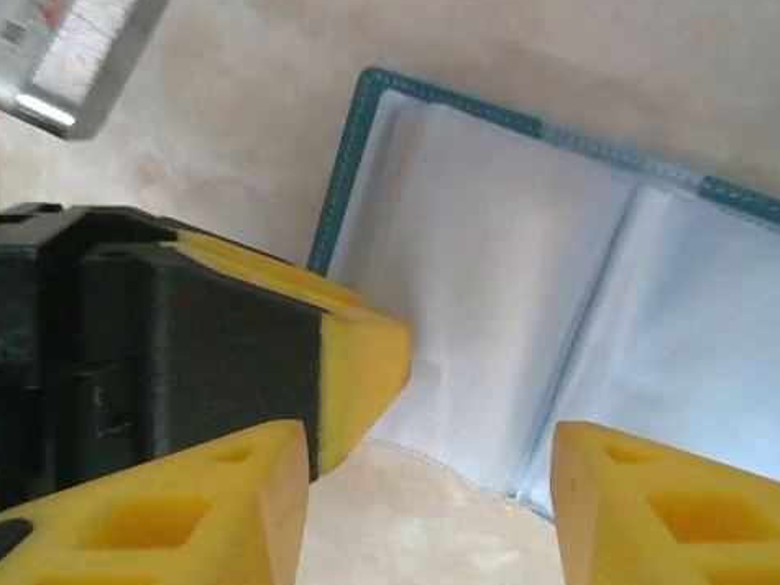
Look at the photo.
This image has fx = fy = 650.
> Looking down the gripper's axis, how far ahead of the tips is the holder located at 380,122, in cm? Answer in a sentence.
To be level with the holder located at 380,122, the gripper must still advance 12.0 cm.
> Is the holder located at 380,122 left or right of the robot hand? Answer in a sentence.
To line up with the holder located at 380,122, the gripper must shift left.
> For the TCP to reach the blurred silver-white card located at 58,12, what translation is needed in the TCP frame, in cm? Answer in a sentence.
Relative to the jaws and in their own frame, the blurred silver-white card located at 58,12 is 6.8 cm left, 5.4 cm up and 5.2 cm forward.
